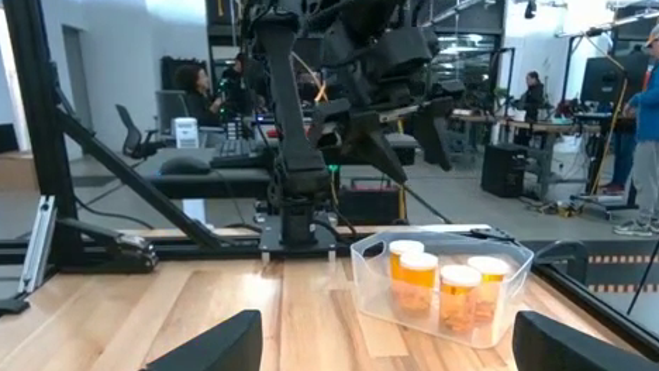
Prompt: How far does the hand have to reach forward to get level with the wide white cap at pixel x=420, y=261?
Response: 15.9 inches

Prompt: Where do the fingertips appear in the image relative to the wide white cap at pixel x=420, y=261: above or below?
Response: below

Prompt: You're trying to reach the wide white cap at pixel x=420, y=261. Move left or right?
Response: right

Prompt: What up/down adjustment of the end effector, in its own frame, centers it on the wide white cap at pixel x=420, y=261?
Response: 5.8 inches down

